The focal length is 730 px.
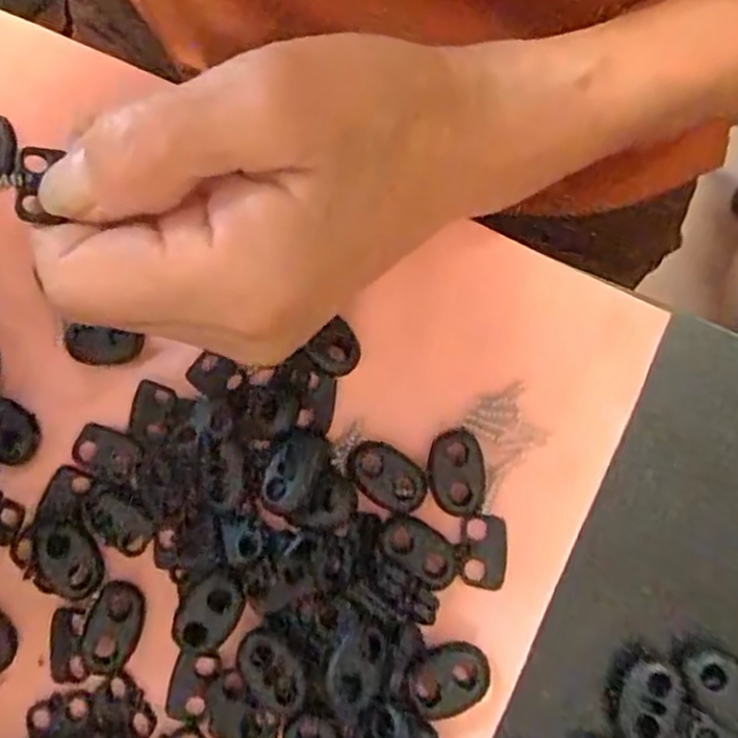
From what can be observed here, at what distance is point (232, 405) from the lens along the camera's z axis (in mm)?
204

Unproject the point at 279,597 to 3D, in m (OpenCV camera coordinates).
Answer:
(-0.024, 0.057, 0.201)

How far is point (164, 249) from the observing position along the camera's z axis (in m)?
0.143

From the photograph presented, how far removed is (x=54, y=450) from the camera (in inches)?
8.09

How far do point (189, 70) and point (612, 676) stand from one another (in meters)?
0.316

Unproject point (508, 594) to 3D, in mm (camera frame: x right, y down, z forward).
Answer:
(35, 56, 207)

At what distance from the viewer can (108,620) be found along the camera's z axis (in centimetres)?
20.5

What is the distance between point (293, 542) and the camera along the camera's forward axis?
200 mm

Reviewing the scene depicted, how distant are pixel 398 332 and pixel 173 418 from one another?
68 mm

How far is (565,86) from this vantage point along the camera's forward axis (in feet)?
0.563

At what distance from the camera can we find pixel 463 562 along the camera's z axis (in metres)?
0.209

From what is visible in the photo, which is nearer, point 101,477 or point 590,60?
point 590,60

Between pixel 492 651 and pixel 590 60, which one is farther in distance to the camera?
pixel 492 651

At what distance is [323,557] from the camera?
201 mm

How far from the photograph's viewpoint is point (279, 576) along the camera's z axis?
20.0cm

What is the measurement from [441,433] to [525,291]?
0.152 ft

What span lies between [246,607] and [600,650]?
92 mm

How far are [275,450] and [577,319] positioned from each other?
0.090 meters

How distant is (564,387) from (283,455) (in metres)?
0.079

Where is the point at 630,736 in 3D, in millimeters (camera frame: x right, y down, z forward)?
(63, 88, 208)
